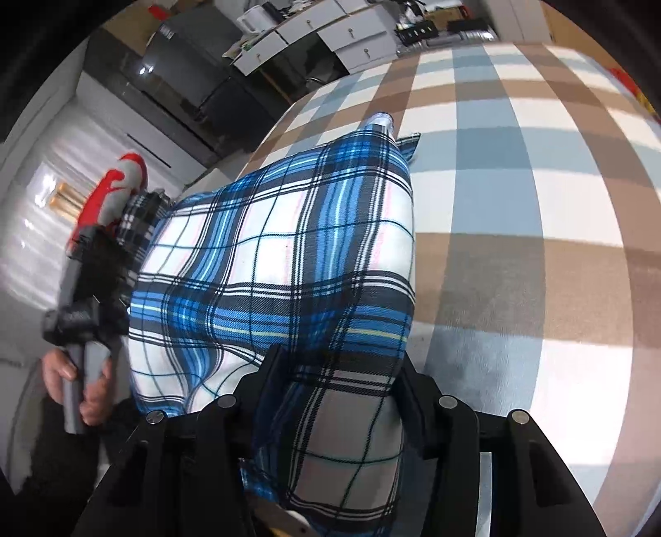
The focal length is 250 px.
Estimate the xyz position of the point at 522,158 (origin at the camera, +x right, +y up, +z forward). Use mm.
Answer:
(150, 102, 146)

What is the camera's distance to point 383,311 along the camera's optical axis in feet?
0.327

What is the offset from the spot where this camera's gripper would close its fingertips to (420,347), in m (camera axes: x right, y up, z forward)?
(0.048, 0.000, 0.009)

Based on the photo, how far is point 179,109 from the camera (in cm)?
149.2

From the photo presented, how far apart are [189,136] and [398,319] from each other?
2.618 m

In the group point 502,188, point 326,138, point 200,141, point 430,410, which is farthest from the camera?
point 200,141

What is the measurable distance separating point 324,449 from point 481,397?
83 millimetres

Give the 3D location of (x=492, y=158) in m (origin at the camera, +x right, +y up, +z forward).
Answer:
(0.129, 0.104, 0.162)

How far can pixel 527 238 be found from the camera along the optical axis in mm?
126

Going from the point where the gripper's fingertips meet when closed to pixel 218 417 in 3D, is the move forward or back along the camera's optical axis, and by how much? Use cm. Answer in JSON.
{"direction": "back", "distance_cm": 6.4}

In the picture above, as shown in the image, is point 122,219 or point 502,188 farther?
point 122,219

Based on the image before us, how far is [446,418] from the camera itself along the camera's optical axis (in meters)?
0.068

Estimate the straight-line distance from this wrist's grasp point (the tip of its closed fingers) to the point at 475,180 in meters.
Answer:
0.161

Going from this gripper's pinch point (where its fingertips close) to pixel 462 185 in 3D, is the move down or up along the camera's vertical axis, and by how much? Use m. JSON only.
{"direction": "up", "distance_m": 0.113}

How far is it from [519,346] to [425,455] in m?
0.087

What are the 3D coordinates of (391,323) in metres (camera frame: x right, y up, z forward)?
(0.022, -0.015, 0.098)

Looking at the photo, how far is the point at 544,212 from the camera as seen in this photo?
4.85 inches

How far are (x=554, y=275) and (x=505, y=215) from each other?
0.054m

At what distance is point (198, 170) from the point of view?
2.250 meters

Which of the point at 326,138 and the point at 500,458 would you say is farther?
the point at 326,138

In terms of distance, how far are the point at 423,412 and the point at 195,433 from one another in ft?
0.244

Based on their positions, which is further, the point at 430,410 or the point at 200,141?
the point at 200,141

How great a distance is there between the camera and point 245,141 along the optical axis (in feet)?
5.833

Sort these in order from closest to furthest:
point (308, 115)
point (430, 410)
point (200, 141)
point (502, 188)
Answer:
point (430, 410)
point (502, 188)
point (308, 115)
point (200, 141)

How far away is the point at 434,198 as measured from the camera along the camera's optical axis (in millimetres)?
177

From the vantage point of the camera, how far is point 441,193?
175mm

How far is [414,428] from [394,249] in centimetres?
7.3
